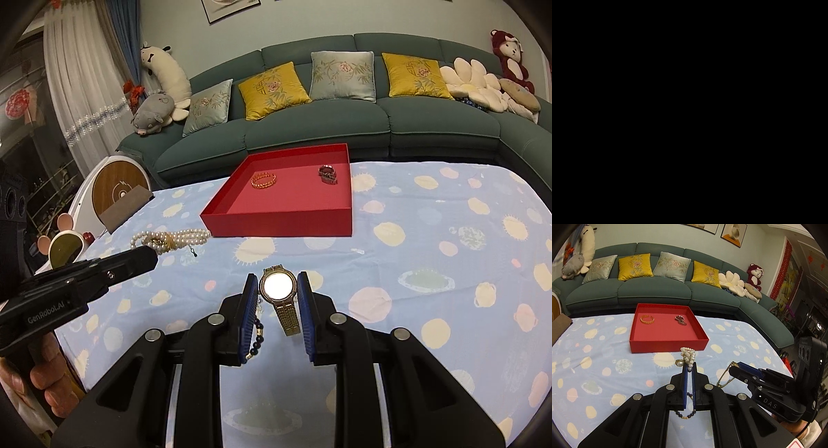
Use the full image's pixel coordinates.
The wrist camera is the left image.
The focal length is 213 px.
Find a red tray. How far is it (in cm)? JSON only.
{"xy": [276, 226], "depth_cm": 30.8}
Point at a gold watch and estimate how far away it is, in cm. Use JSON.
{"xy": [280, 293], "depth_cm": 11.3}
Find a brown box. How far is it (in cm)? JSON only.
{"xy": [124, 207], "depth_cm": 59.8}
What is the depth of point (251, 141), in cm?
99.9
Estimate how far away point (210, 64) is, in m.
1.42
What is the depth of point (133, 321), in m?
0.25
